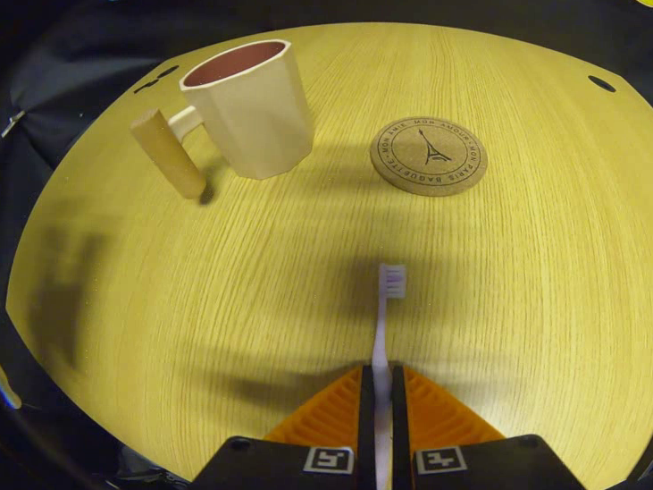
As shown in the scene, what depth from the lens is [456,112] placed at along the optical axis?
221 mm

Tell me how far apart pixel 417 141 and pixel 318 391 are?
21.4cm

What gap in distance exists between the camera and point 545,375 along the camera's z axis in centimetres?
11.4

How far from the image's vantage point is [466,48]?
0.949ft

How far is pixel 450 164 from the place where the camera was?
191 millimetres

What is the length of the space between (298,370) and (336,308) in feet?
0.158

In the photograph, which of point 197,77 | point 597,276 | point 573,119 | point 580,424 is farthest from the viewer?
point 573,119

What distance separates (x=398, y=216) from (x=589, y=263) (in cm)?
14.5

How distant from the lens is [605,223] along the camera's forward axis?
0.143 meters

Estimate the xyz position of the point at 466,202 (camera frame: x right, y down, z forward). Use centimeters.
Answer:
(9.5, -3.4, 17.7)

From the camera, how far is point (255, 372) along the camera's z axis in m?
0.155

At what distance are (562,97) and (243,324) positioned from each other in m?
0.427

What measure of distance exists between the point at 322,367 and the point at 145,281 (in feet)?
0.544

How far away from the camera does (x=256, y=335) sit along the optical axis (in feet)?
0.542

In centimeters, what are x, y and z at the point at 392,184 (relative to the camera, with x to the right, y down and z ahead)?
(4.6, -4.9, 19.5)

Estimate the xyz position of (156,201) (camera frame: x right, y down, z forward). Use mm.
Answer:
(-170, -48, 245)

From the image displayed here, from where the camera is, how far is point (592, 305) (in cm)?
12.2

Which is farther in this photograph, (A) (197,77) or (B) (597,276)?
(A) (197,77)

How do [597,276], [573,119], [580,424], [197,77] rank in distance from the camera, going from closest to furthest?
[580,424], [597,276], [197,77], [573,119]

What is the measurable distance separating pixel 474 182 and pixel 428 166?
0.037 m

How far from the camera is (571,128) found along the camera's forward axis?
0.191m

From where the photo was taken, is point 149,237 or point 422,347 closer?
point 422,347

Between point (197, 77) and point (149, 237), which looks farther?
point (149, 237)
